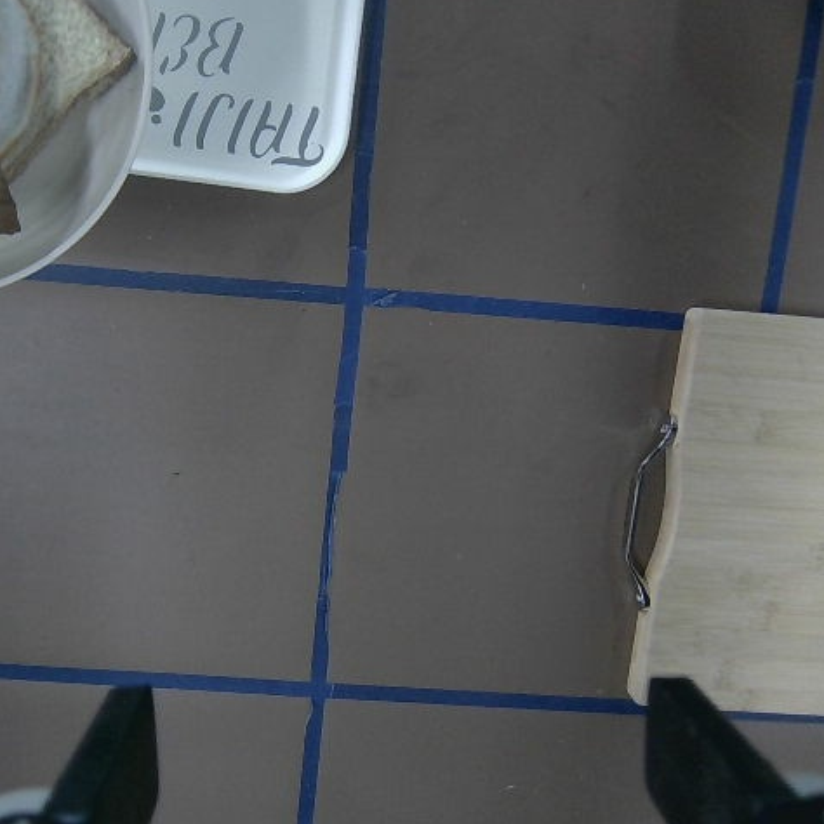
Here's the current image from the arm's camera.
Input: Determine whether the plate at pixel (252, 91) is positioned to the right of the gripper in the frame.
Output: no
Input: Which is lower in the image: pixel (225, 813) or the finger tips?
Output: pixel (225, 813)
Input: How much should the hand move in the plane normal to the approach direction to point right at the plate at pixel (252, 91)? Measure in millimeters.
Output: left: 57 millimeters and up: 195 millimeters
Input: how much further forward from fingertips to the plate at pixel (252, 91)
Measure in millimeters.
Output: approximately 291 millimeters
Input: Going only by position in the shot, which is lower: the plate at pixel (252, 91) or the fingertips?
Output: the fingertips
